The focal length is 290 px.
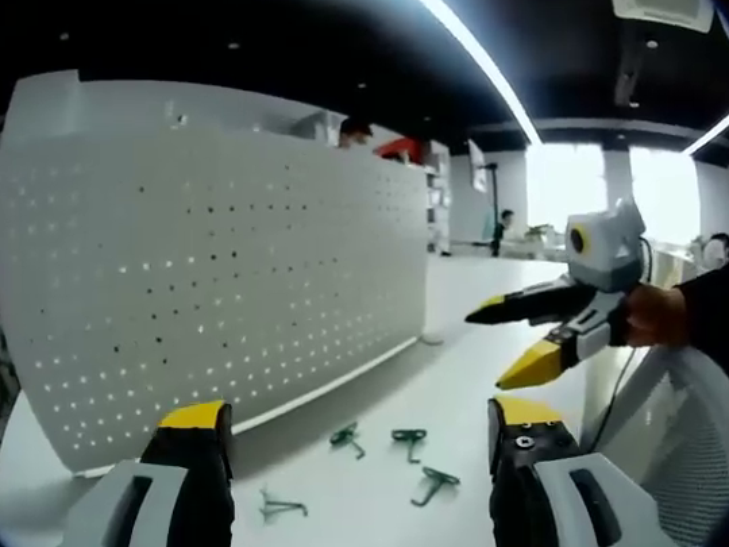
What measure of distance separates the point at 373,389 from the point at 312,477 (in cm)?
19.9

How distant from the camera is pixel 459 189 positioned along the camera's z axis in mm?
4837

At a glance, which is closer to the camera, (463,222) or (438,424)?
(438,424)

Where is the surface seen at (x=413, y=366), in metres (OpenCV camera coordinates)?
(0.091, 0.171, 0.505)

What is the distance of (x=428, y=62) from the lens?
2533 mm

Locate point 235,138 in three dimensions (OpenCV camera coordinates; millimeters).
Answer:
(-147, -154, 279)

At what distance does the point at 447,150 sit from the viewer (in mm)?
4761

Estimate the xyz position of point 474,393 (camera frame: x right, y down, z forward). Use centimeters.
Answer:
(17.3, 18.8, 40.0)

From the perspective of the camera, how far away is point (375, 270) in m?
0.49

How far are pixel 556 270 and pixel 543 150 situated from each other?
4.13 meters

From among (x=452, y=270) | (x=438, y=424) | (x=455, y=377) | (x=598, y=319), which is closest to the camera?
(x=598, y=319)

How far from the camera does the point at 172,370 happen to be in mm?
251

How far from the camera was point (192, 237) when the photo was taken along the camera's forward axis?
0.26m

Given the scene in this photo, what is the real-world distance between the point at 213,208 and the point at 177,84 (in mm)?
2913

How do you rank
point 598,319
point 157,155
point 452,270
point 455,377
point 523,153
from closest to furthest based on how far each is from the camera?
point 598,319
point 157,155
point 455,377
point 452,270
point 523,153

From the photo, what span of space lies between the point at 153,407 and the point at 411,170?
576 millimetres

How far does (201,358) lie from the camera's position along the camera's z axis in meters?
0.28

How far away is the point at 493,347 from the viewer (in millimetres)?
551

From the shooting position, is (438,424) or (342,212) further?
(342,212)

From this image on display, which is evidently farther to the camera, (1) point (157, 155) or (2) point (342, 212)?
(2) point (342, 212)

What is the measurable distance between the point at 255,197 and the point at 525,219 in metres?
5.10

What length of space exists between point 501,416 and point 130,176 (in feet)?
1.10

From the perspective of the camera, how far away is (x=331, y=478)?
251mm
